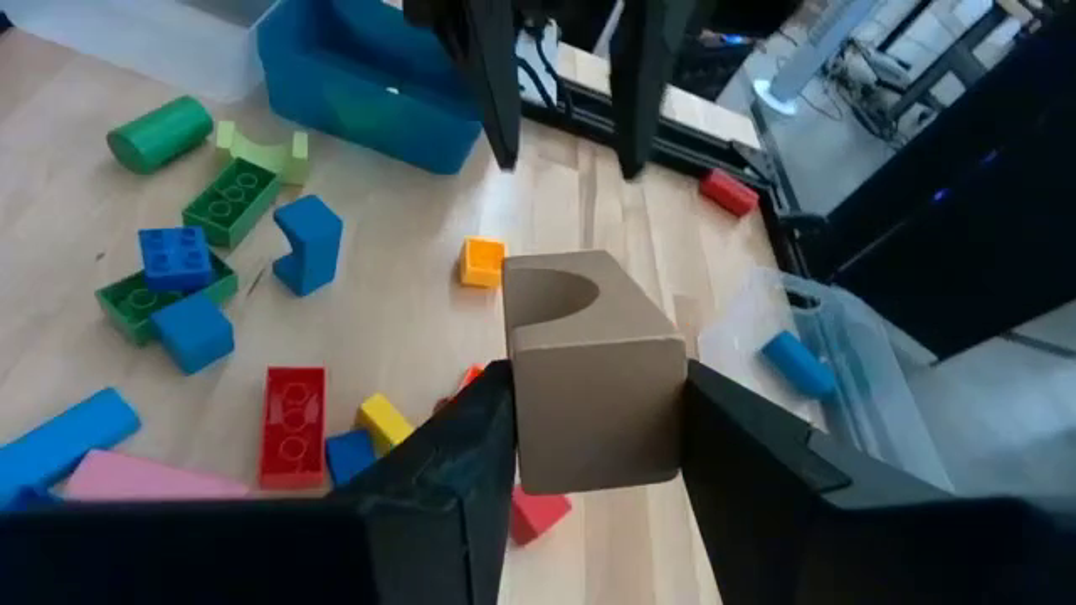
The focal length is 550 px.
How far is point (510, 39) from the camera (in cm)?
15.0
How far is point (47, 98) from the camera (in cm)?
38.3
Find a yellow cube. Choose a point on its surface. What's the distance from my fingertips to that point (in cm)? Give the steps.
Where the fingertips would meet: pixel (593, 397), depth ≈ 10.9 cm
Yellow cube: pixel (483, 251), depth ≈ 42.9 cm
Ahead = object depth - fingertip depth = 42.9 - 10.9 = 32.0 cm
Right of the fingertips ≈ -5.5 cm
Down from the fingertips ≈ -6.0 cm
Straight-line distance = √(ahead² + right² + down²) = √(32.0² + (-5.5)² + (-6.0)²) = 33.0 cm
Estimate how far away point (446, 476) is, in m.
0.063
